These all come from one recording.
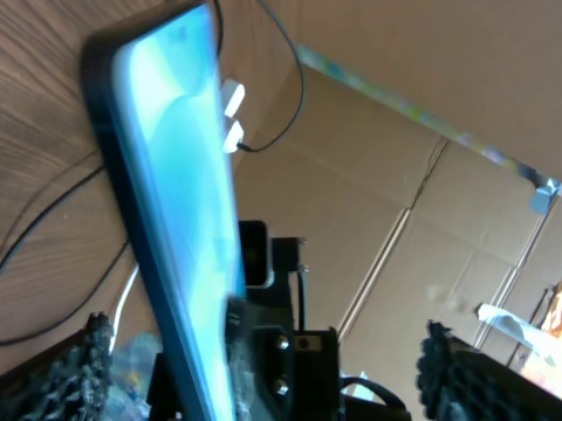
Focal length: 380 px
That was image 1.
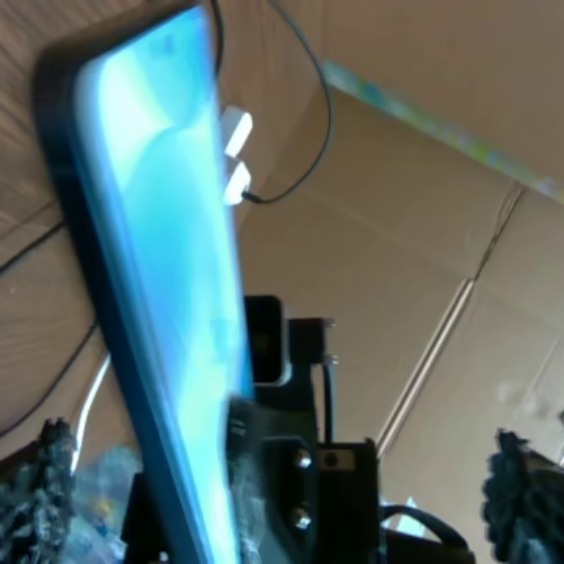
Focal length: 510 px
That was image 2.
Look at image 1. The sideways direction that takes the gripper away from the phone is right.
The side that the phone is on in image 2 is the left.
